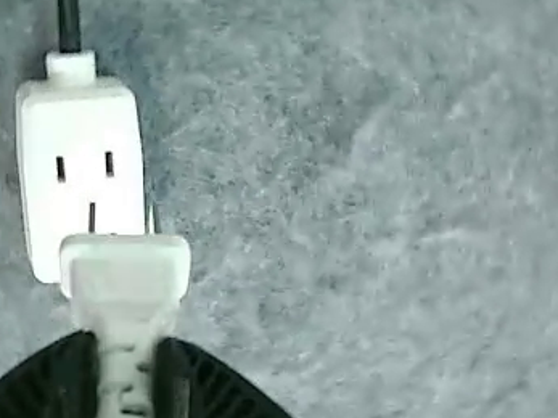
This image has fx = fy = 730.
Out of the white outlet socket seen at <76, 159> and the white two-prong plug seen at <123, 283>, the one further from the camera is the white outlet socket.
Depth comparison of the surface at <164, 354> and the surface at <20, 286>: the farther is the surface at <20, 286>.
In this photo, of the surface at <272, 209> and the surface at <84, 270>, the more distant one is the surface at <272, 209>.
